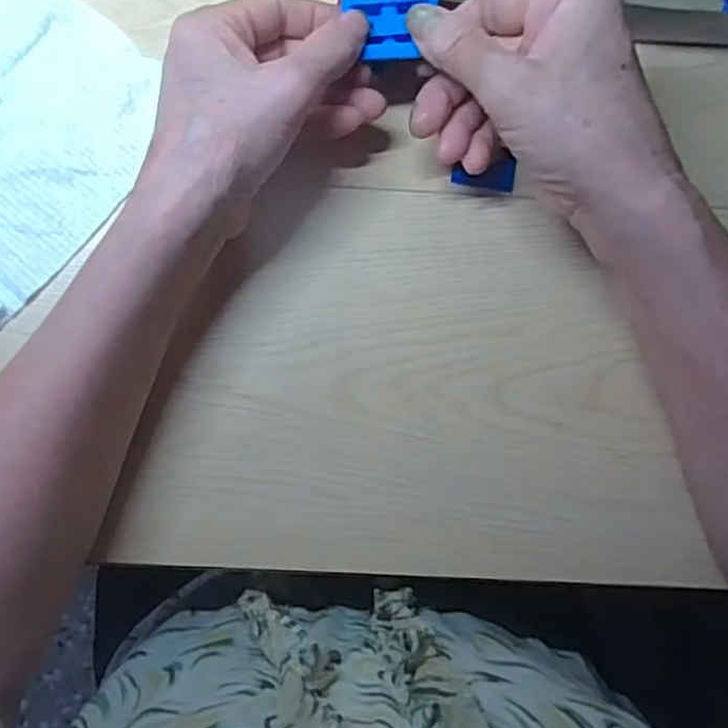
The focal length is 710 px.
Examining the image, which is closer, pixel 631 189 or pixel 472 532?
pixel 631 189

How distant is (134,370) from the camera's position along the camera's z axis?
0.969 ft

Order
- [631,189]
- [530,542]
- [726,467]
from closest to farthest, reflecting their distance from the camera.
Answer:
[631,189] → [726,467] → [530,542]

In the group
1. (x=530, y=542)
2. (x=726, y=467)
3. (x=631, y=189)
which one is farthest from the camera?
(x=530, y=542)

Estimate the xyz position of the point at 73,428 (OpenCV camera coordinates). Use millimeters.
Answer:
(-116, 26, 272)

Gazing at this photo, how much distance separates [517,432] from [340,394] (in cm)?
9.1

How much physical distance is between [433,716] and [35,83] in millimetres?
344

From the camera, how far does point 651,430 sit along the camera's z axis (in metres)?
0.37

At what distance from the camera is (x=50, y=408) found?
26.3 cm

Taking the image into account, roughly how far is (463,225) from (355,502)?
0.504 feet

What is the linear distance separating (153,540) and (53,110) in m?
0.23

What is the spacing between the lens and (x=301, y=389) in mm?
356

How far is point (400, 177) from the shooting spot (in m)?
0.37

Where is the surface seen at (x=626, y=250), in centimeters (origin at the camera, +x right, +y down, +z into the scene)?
(10.7, -4.8, 30.7)

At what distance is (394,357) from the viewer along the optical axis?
36.5 cm

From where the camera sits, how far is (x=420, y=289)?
371 millimetres

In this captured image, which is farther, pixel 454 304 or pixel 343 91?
pixel 454 304

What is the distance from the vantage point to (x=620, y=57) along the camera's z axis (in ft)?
0.96

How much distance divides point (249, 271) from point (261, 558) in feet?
0.48

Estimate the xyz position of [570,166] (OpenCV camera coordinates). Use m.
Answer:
(0.082, -0.081, 0.296)

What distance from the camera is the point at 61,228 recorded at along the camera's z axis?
0.34m

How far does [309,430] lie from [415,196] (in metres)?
0.13

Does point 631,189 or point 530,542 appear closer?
point 631,189
